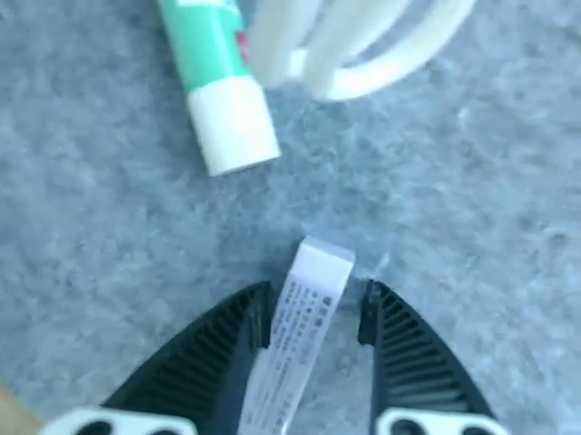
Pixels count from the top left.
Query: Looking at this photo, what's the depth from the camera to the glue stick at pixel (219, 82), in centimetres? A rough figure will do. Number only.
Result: 10
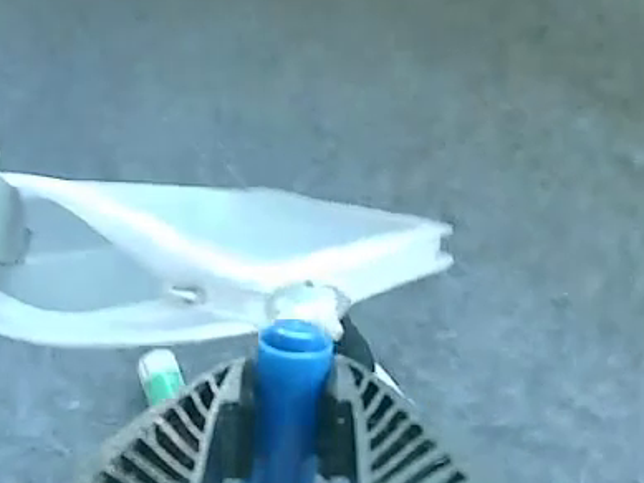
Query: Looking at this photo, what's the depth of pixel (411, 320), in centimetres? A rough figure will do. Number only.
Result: 38
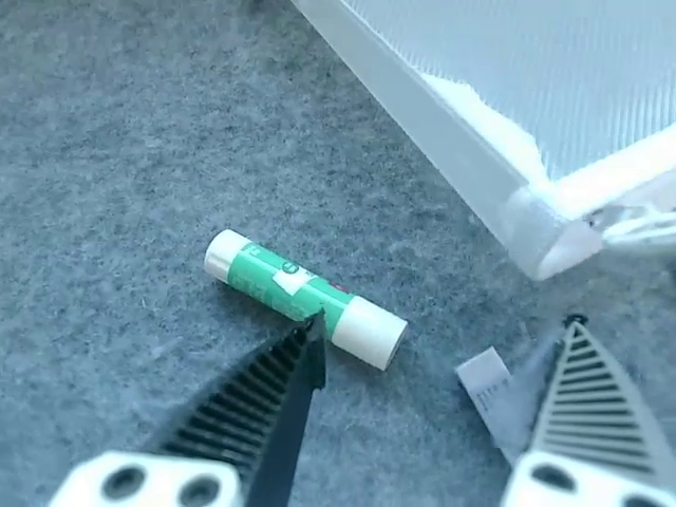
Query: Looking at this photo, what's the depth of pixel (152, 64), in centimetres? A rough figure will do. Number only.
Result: 24
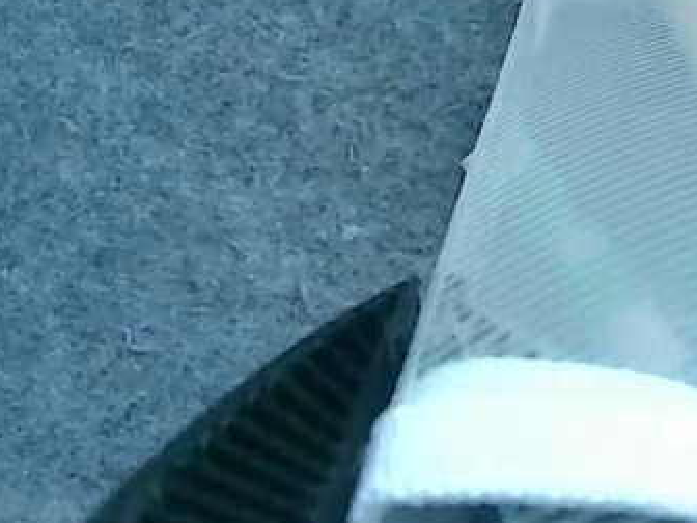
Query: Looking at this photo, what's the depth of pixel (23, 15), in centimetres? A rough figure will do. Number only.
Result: 28
